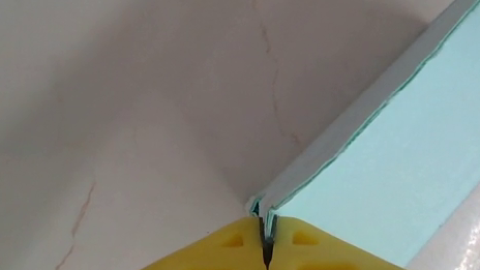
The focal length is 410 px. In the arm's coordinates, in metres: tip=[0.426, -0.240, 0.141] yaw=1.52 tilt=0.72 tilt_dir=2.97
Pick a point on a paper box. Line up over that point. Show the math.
Paper box: at (449, 112)
Where the gripper would land: (245, 219)
Offset right in the image: about 0.055 m
Offset up in the image: about 0.034 m
Image right, in the arm's axes = (cos(yaw), sin(yaw)) = (cos(1.52), sin(1.52)) = (0.051, 0.999)
Image up, in the arm's axes = (-sin(yaw), cos(yaw)) = (-0.999, 0.051)
Move = offset right * image right + offset up * image up = 0.055 * (0.051, 0.999) + 0.034 * (-0.999, 0.051) = (-0.031, 0.057) m
Goal = tip + move = (0.426, -0.240) + (-0.031, 0.057) = (0.395, -0.183) m
Distance to move = sqrt((-0.031)^2 + 0.057^2) = 0.065 m
Lined up already (within 0.02 m)? 0.065 >= 0.02, so no
